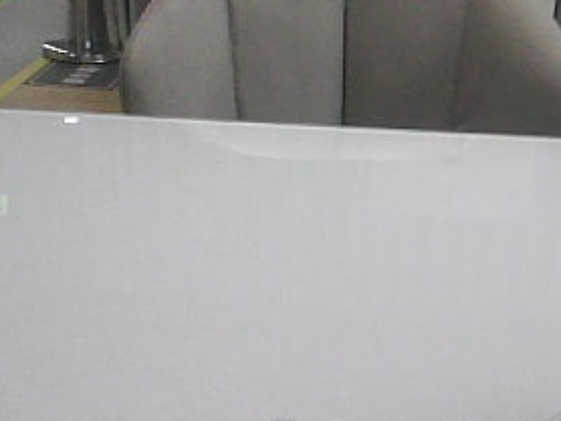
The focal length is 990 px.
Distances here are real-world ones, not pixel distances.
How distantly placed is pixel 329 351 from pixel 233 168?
0.28 m

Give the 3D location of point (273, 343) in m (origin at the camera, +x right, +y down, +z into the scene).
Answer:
(-0.004, 0.069, 0.518)

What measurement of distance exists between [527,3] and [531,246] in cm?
50.8

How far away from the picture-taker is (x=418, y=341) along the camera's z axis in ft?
1.70

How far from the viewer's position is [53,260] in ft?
2.00

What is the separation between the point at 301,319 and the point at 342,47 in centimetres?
65.0

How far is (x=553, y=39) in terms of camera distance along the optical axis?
1050 millimetres

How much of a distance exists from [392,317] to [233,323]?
87 mm

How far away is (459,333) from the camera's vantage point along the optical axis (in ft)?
1.73

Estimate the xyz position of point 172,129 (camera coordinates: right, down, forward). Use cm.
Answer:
(-8.8, -6.7, 84.9)

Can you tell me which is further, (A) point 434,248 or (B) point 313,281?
(A) point 434,248

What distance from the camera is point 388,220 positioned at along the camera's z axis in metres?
0.68

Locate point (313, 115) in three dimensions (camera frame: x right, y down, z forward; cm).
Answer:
(3.8, -10.8, 113.6)

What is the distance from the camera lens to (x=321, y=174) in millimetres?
762

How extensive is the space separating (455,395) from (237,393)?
4.12 inches

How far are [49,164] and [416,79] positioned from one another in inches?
19.34

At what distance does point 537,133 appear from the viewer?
3.425ft

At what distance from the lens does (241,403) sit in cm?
46.4

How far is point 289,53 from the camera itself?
3.665 feet
